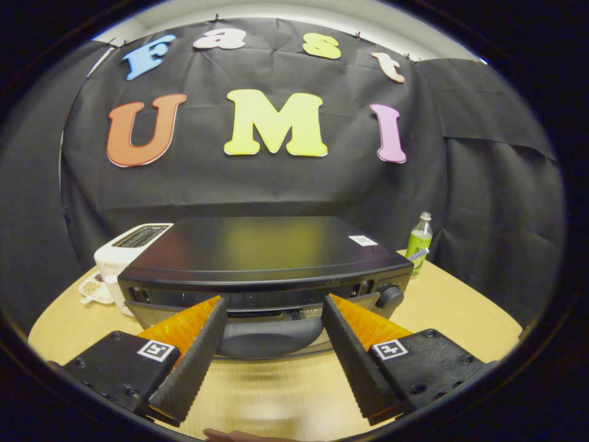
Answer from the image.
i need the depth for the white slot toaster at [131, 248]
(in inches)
Looking through the camera, the white slot toaster at [131, 248] is about 9.5 inches away.
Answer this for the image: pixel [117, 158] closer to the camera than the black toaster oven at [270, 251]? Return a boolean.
False
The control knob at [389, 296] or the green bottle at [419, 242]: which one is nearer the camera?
Between the control knob at [389, 296] and the green bottle at [419, 242], the lens is nearest to the control knob.
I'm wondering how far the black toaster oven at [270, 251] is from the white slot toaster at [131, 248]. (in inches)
The segment joining the white slot toaster at [131, 248] and the black toaster oven at [270, 251] has a length of 9.2 inches.
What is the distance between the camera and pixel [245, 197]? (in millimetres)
The depth of pixel [245, 197] is 543 millimetres.
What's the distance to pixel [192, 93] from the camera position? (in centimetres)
The distance between the lens and pixel [192, 93] is 46.2 centimetres.
